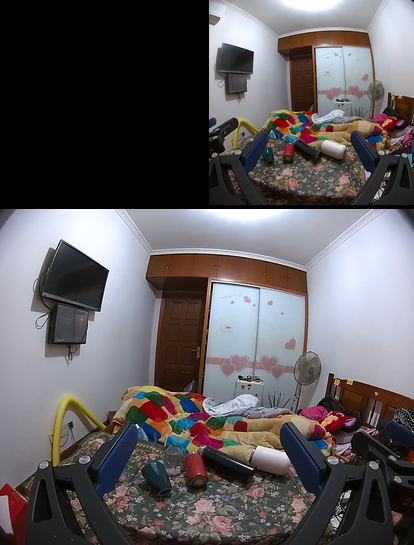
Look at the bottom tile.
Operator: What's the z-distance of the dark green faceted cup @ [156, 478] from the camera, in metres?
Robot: 0.386
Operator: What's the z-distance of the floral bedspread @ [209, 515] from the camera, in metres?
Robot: 0.327
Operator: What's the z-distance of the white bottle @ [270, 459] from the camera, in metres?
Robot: 0.479
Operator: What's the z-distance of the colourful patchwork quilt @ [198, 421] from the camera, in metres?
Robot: 1.031
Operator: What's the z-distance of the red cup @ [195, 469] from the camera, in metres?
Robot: 0.441
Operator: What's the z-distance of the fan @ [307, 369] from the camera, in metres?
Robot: 1.793
